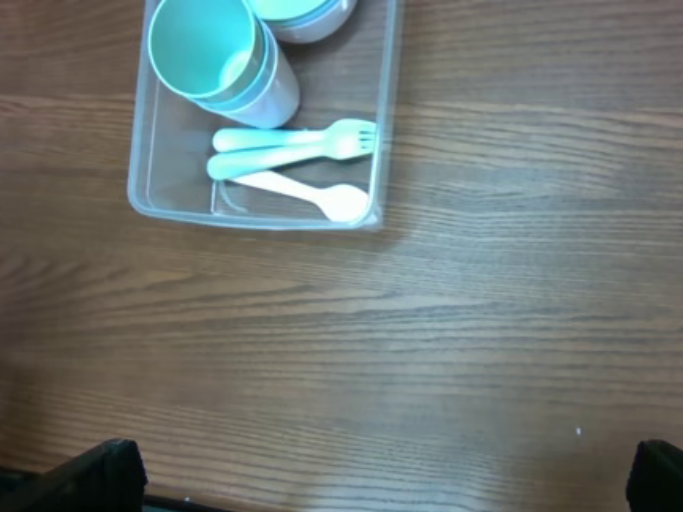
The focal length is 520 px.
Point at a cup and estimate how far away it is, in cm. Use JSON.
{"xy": [218, 62], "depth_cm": 38.6}
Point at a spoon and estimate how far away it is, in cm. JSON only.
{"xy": [342, 199], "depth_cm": 42.7}
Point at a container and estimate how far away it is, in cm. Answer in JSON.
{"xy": [345, 68], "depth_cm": 44.6}
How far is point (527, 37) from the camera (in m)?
0.418
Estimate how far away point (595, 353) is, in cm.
39.8
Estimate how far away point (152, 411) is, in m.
0.467
